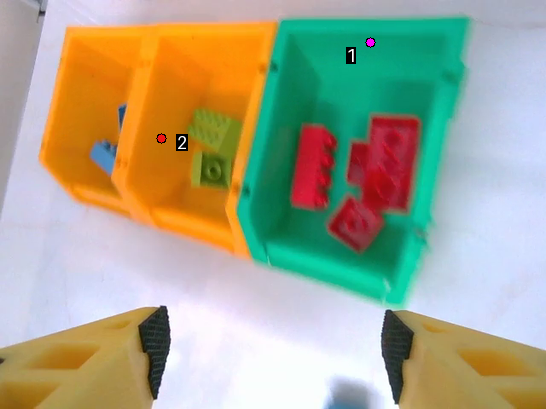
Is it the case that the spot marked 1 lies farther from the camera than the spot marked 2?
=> no
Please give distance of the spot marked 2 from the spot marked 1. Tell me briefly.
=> About 0.19 m.
